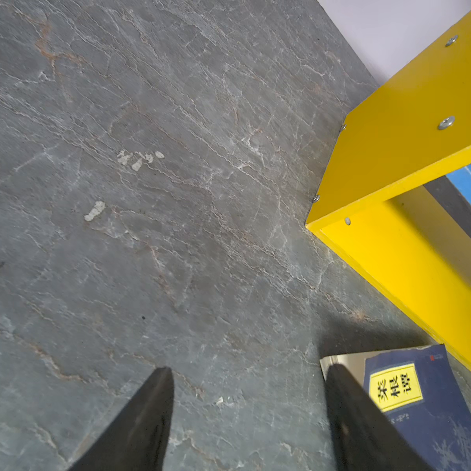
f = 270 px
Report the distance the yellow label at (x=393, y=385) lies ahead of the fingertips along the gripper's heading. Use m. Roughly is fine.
Roughly 0.09 meters.
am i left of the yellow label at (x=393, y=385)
yes
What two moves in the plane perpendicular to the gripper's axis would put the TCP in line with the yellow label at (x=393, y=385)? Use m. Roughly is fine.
Right: 0.14 meters, then down: 0.14 meters.
